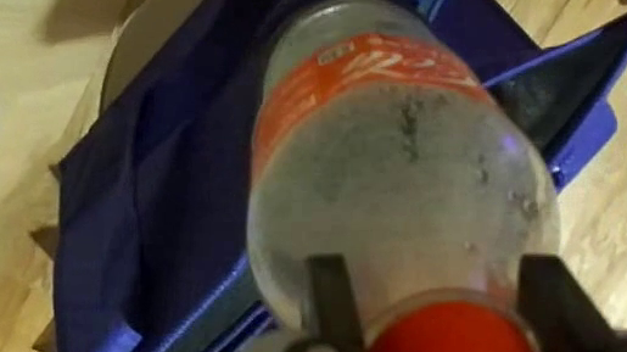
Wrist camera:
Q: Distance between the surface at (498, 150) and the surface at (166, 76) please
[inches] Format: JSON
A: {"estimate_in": 19.0}
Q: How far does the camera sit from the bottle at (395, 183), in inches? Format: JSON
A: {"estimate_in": 7.0}
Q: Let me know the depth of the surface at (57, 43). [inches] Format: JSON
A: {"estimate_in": 39.0}
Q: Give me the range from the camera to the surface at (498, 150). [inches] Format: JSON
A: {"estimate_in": 7.3}
